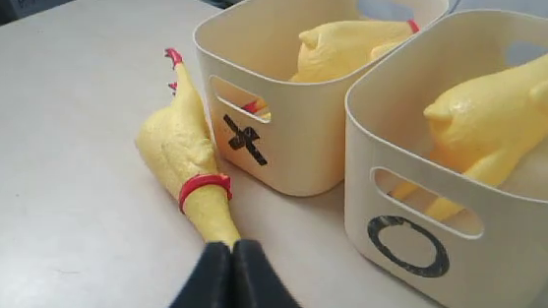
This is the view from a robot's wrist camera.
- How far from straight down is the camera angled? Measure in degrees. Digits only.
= 51
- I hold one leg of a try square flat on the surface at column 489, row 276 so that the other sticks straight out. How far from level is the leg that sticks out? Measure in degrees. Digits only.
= 6
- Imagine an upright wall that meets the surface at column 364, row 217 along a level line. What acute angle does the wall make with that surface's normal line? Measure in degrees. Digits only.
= 88
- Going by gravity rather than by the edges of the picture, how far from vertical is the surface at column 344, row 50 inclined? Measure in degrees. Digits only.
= 53
